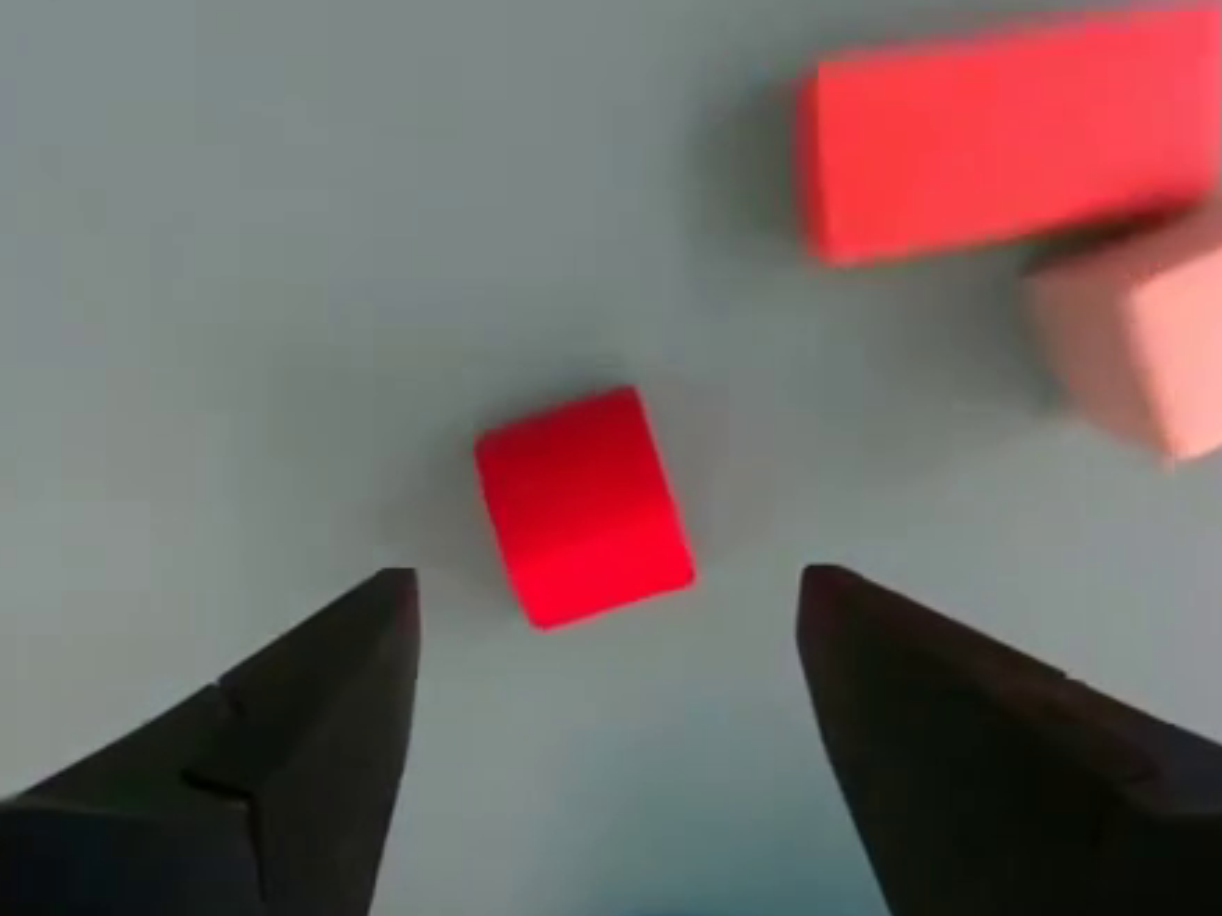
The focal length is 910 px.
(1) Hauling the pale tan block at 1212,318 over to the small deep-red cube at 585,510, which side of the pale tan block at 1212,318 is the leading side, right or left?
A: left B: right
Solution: A
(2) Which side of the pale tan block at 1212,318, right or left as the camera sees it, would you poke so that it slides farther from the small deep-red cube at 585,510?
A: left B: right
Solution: A
